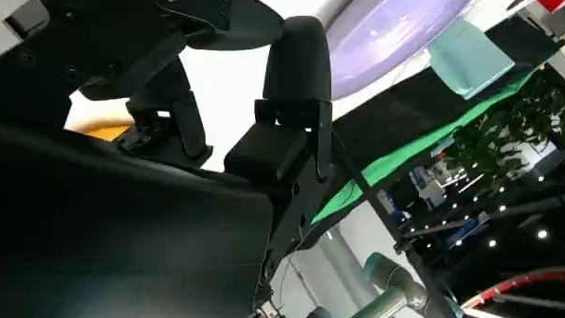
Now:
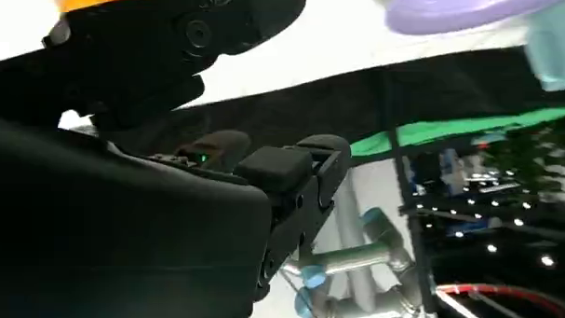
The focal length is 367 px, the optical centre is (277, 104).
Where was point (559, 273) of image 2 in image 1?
[558, 241]
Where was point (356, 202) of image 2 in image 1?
[354, 257]
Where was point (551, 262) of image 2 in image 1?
[545, 233]
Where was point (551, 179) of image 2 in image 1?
[509, 158]
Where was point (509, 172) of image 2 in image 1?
[474, 166]
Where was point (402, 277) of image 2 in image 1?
[426, 313]
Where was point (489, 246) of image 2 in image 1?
[489, 243]
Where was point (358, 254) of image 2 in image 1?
[378, 308]
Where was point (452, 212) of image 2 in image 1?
[443, 222]
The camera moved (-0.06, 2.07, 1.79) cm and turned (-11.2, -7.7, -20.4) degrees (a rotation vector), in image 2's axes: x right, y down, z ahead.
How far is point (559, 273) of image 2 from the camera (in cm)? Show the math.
Match in image 1: (558, 241)
Lens distortion: small
Corrected for the turn = (558, 241) rotated by (11.2, 7.7, 20.4) degrees = (559, 273)
Parallax in x = 559 - 559 = 0 px, too small to triangulate
Estimated depth: about 427.1 cm
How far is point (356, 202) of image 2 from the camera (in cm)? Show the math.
Match in image 1: (354, 257)
Lens distortion: small
Corrected for the turn = (354, 257) rotated by (11.2, 7.7, 20.4) degrees = (355, 207)
Parallax in y = 207 - 202 = 5 px, too small to triangulate
Estimated depth: about 173.8 cm
